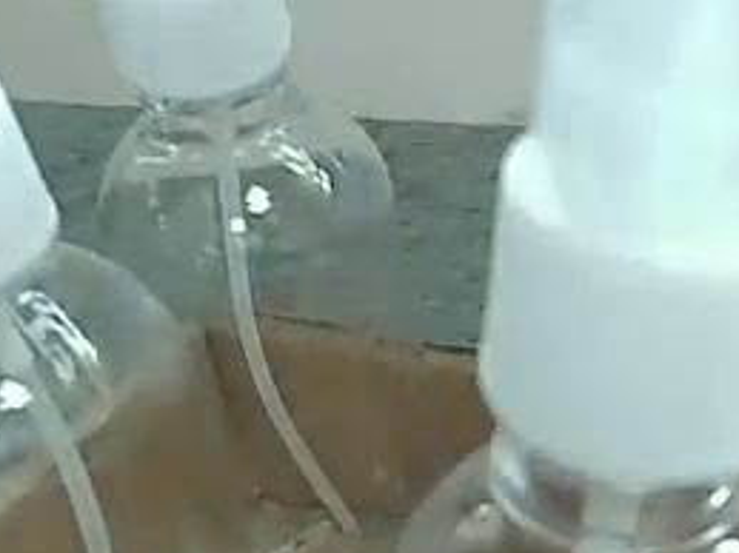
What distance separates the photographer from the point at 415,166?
37.1 cm

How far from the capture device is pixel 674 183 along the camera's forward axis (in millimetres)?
80

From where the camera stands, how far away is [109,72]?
1.439 ft

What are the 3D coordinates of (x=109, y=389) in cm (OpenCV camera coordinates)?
(-2.9, 1.3, 15.0)

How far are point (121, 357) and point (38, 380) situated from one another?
0.036 ft

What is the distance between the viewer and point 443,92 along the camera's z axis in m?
0.389

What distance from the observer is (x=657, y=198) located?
80 millimetres

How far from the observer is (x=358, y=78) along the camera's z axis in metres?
0.400

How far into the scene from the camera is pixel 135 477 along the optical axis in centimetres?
16.6

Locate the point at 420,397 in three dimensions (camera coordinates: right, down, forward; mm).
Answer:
(9, 21, 217)

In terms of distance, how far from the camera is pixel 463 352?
0.221 m

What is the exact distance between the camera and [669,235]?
8.0 cm

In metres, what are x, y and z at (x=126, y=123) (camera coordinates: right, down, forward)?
(-0.077, -0.048, 0.429)

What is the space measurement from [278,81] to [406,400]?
0.066 metres

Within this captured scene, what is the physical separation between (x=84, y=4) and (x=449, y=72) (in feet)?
0.408
